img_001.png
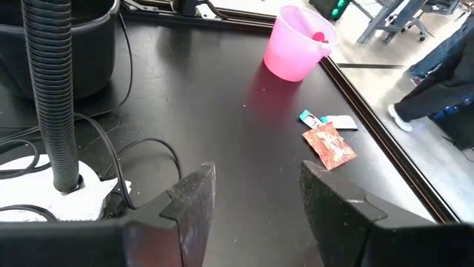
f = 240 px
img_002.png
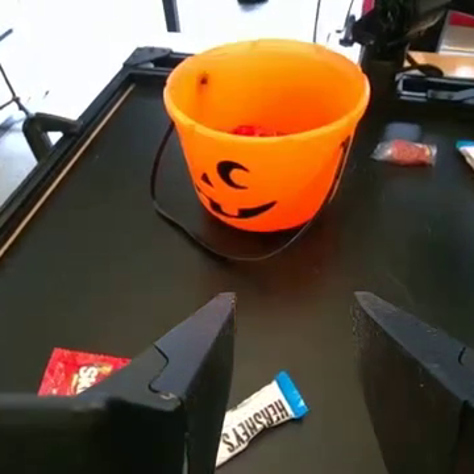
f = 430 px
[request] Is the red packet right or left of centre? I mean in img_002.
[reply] left
